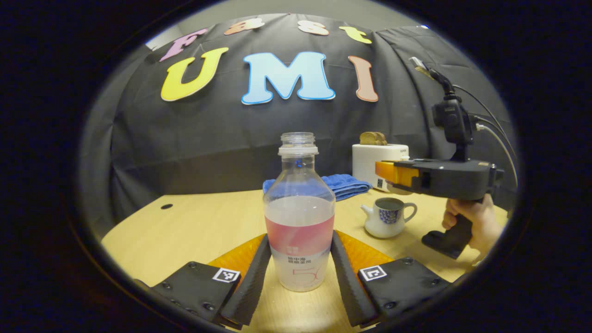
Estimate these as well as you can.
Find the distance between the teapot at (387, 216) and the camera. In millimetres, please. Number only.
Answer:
210
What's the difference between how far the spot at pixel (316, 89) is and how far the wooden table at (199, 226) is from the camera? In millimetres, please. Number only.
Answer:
219
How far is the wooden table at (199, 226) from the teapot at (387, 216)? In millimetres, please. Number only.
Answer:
425
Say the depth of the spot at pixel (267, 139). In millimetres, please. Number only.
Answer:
532
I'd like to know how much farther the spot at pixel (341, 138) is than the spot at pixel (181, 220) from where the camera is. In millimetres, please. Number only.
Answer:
256
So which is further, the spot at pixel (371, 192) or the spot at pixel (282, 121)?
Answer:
spot at pixel (282, 121)
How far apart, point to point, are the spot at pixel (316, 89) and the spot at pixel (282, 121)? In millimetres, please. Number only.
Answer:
214
